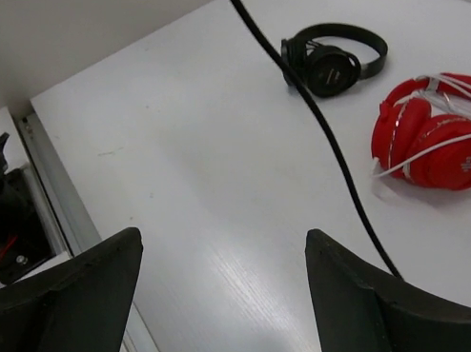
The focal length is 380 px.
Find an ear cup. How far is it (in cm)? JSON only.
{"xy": [400, 122], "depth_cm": 39.3}
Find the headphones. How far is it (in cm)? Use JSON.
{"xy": [328, 69], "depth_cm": 51.1}
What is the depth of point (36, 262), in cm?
46.5
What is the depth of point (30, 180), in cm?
56.1
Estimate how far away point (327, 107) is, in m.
0.535
